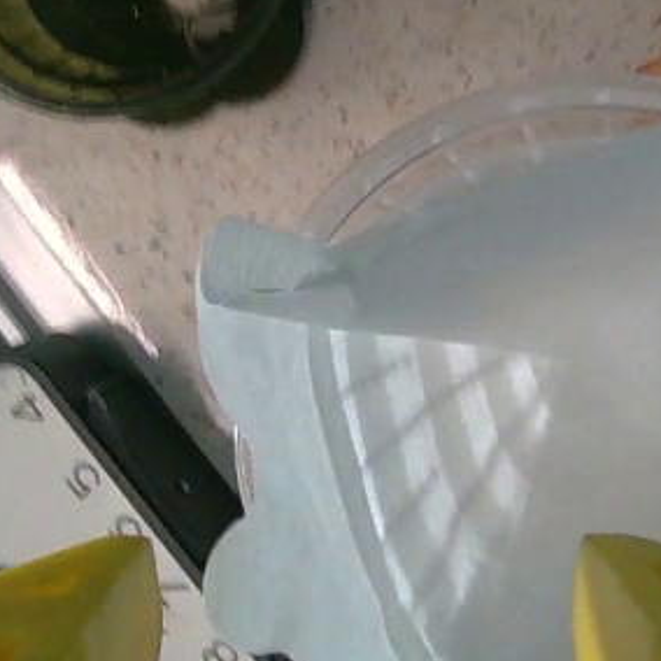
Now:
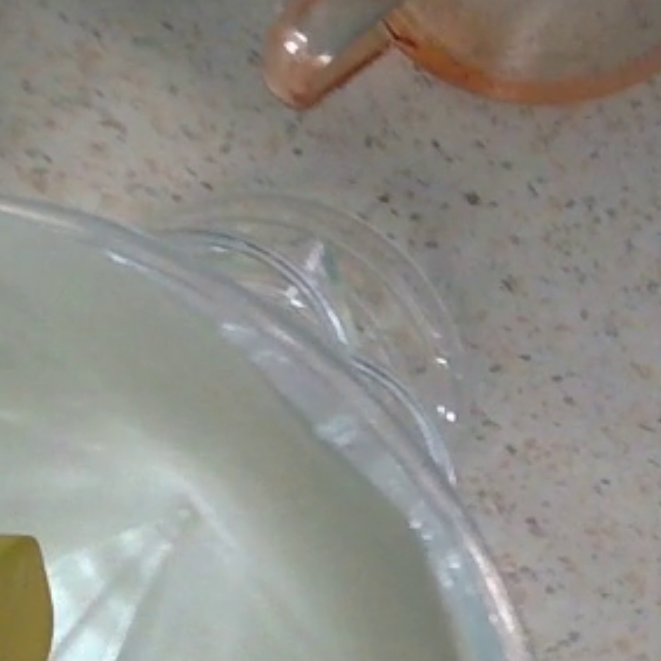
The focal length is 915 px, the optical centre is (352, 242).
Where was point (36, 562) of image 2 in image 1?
on the gripper
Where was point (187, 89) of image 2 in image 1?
[530, 65]
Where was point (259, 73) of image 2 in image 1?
[591, 70]
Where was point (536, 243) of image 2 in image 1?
out of view
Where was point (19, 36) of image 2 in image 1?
out of view
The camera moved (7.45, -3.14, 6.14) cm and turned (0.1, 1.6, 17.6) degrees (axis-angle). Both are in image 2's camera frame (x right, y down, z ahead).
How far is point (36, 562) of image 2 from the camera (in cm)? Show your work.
Match in image 1: it moves with the camera, so can't triangulate
Depth by eye ≈ 9.2 cm
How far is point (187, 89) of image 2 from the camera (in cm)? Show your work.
Match in image 1: (530, 65)
Lens distortion: small
With the camera's turn undone = (530, 65) rotated by (-0.1, -1.6, -17.6) degrees = (443, 26)
Shift in x = 443 - 187 = 256 px
Pixels from centre = 443 - 352 = 91 px
Depth = (focal length · move right - pixels from centre · move ahead) / shift = (915 · 7.45 - 91 · 6.14) / 256 = (6816.75 - 558.74) / 256 = 6258.01 / 256 = 24.4 cm
